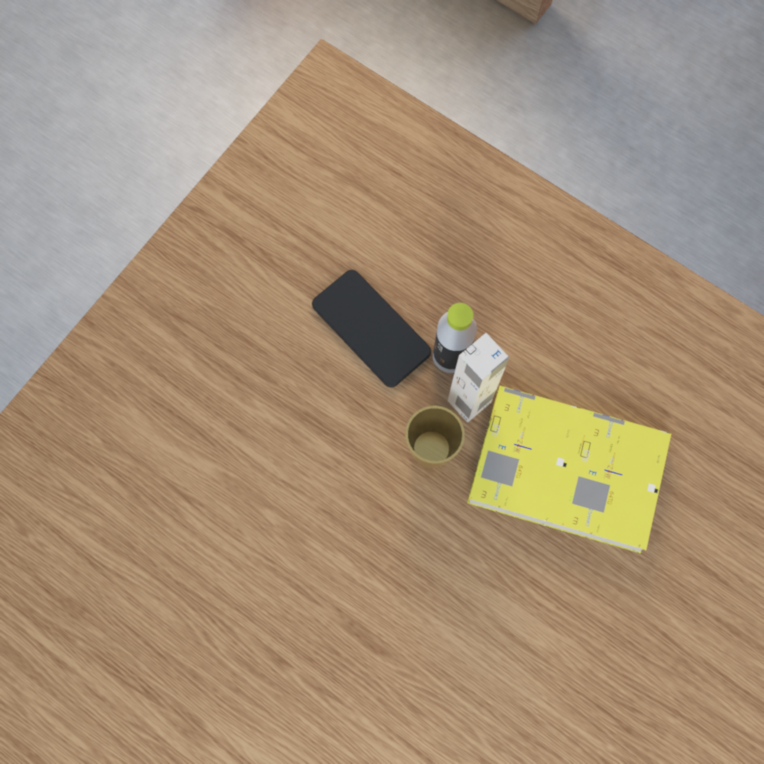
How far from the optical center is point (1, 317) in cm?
227.8

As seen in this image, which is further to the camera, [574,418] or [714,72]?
[714,72]

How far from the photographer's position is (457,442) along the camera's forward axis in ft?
4.184

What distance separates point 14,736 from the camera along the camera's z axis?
121.8 cm

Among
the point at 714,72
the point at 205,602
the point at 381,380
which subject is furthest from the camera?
the point at 714,72

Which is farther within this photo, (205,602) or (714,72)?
(714,72)

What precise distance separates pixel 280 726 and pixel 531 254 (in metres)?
0.680

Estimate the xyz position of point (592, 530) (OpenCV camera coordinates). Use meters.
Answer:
(0.255, 0.180, 1.268)

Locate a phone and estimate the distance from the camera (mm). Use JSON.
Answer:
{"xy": [371, 328], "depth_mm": 1363}

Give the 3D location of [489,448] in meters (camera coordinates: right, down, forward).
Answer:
(0.133, 0.083, 1.297)

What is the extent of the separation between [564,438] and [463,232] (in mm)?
316

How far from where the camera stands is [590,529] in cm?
126.9

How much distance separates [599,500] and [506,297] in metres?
0.296

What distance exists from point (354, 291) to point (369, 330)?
0.189ft

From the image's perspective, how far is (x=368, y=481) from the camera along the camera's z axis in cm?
131.1

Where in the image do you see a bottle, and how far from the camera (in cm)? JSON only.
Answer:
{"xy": [454, 336], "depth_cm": 124.2}

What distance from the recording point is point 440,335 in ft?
4.126

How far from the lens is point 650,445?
130.1 centimetres

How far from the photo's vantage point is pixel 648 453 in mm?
1298
